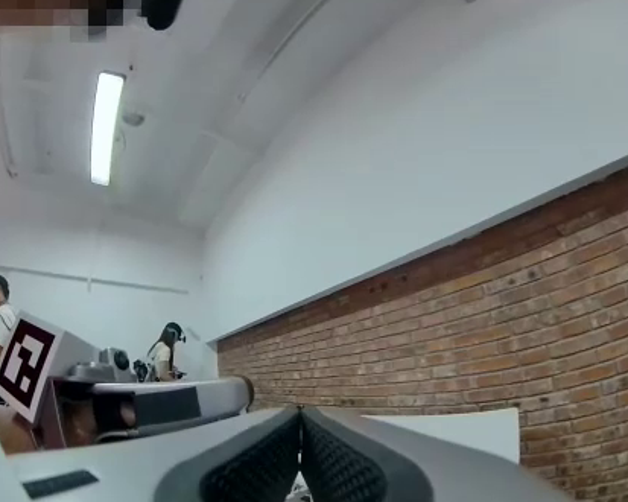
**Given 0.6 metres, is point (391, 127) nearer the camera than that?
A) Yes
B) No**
B)

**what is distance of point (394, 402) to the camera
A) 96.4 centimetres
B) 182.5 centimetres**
A)

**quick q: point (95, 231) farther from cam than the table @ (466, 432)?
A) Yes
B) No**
A)

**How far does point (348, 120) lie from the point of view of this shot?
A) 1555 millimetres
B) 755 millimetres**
A)

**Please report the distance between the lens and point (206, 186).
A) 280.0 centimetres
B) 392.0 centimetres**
A)

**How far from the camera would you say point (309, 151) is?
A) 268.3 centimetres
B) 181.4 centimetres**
B)

